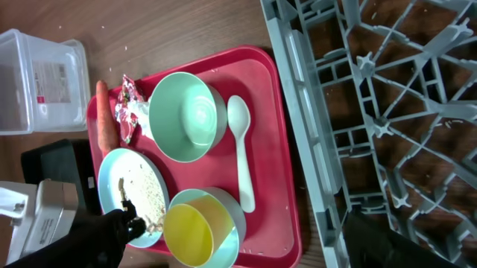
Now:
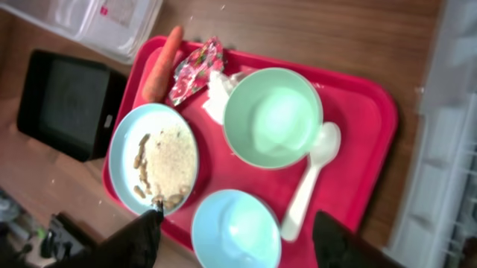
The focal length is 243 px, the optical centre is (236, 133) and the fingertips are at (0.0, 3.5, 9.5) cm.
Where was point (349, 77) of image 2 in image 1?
[225, 51]
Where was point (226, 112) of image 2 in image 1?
[152, 130]
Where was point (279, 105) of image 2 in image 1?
[195, 102]
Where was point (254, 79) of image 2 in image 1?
[157, 93]
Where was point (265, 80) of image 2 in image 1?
[167, 90]
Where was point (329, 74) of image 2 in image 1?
[212, 58]
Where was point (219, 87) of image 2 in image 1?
[141, 113]
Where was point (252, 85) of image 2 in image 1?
[159, 99]
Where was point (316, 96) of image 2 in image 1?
[204, 82]
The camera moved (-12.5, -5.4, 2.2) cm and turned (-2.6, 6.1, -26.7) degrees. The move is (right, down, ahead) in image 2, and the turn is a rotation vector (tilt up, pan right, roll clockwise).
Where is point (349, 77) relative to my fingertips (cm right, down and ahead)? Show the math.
In image 1: (225, 51)
Lens distortion: small
Without the rotation = (225, 51) rotated by (2.6, -6.1, 26.7) degrees = (241, 37)
Disparity in x = 241 - 349 = -108 px
Pixels from centre = 241 - 236 = 5 px
Depth = (focal length · move right - pixels from centre · move ahead) / disparity = (243 · (-12.5) - 5 · 2.2) / (-108) = (-3037.5 - 11) / (-108) = -3048.5 / (-108) = 28.2 cm
Right of the camera = (x - centre x) · depth / focal length = (349 - 236) · 28.2 / 243 = 13.1 cm
Down from the camera = (y - centre y) · depth / focal length = (77 - 133) · 28.2 / 243 = -6.5 cm
From the fingertips = (right, down, depth) - fingertips = (13.1, -6.5, 28.2) - (0.0, 3.5, 9.5) = (13.1, -10.0, 18.7) cm
If I closed now, would that point be between the fingertips? no
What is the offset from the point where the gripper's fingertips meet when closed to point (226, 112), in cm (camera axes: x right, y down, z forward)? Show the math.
In image 1: (152, 130)
Lens distortion: small
Without the rotation = (152, 130) rotated by (2.6, -6.1, 26.7) degrees = (136, 74)
Disparity in x = 136 - 226 = -90 px
Pixels from centre = 136 - 236 = -100 px
Depth = (focal length · move right - pixels from centre · move ahead) / disparity = (243 · (-12.5) - (-100) · 2.2) / (-90) = (-3037.5 - (-220)) / (-90) = -2817.5 / (-90) = 31.3 cm
Right of the camera = (x - centre x) · depth / focal length = (226 - 236) · 31.3 / 243 = -1.3 cm
Down from the camera = (y - centre y) · depth / focal length = (112 - 133) · 31.3 / 243 = -2.7 cm
From the fingertips = (right, down, depth) - fingertips = (-1.3, -2.7, 31.3) - (0.0, 3.5, 9.5) = (-1.3, -6.2, 21.8) cm
If I closed now, would that point be between the fingertips? no
